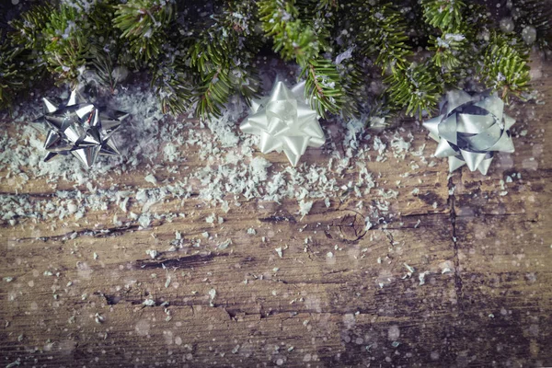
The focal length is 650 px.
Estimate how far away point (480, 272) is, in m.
0.42
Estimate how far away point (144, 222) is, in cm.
40.8
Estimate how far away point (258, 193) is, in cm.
41.1
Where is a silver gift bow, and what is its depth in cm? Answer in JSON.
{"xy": [471, 130], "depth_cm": 38.7}
